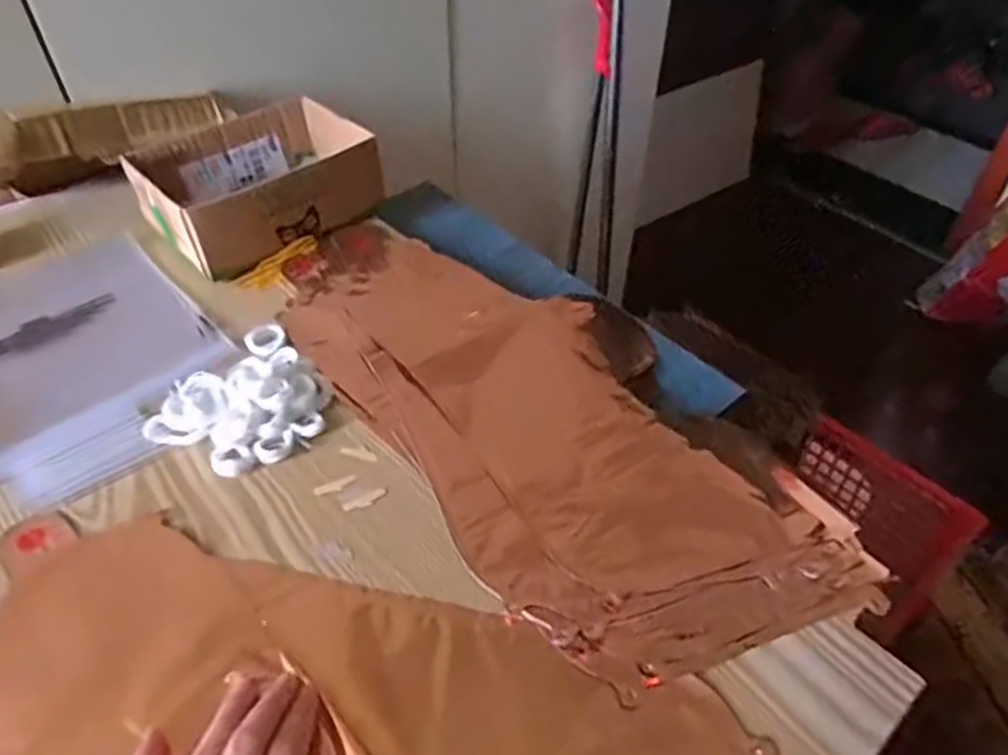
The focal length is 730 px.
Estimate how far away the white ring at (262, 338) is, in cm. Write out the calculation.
Edges: (248, 350), (282, 327)
Physical span ≈ 3.1 cm
Span in pixels = √((282 - 248)² + (350 - 327)²) = 41 px
Depth = focal length · physical span / span in pixels = 730 · 3.1 / 41 = 55.2 cm
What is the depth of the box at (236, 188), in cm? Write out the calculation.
Edges: (147, 221), (376, 142)
Physical span ≈ 21.7 cm
Span in pixels = √((376 - 147)² + (221 - 142)²) = 242 px
Depth = focal length · physical span / span in pixels = 730 · 21.7 / 242 = 65.5 cm
